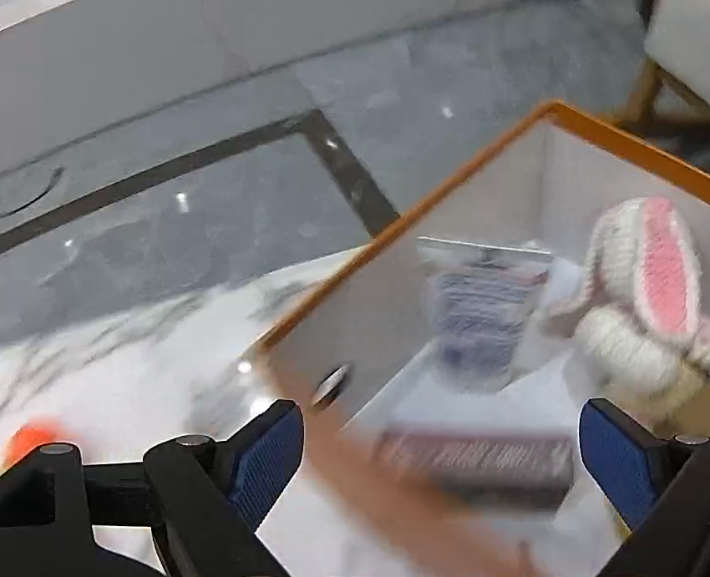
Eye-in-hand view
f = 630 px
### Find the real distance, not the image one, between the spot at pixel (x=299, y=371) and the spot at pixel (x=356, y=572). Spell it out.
ten centimetres

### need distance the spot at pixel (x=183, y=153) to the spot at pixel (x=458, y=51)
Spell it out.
sixty-two centimetres

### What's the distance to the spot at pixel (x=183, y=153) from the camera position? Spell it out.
one hundred twelve centimetres

